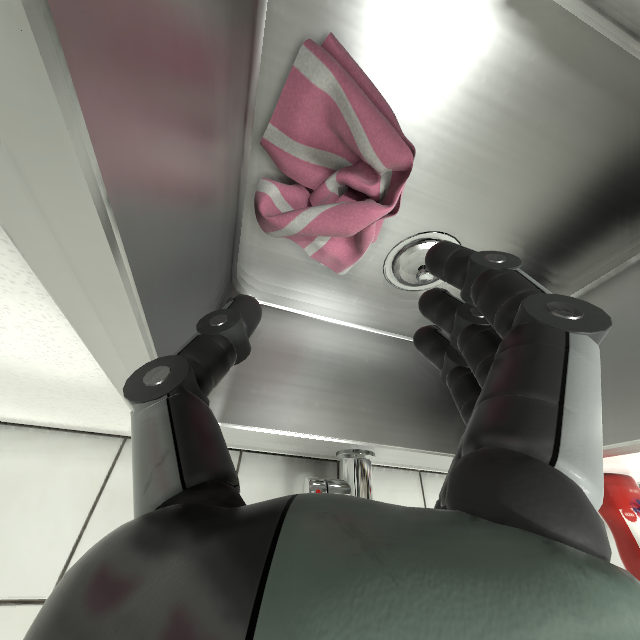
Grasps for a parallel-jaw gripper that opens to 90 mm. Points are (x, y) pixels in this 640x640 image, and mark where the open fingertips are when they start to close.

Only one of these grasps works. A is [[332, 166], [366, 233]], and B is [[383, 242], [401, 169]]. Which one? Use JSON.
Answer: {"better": "A", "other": "finger_hits_object"}

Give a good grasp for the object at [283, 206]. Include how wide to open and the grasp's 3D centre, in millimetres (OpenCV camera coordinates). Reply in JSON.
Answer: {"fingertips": [[309, 244], [342, 166]], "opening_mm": 79, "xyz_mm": [3, -98, 234]}

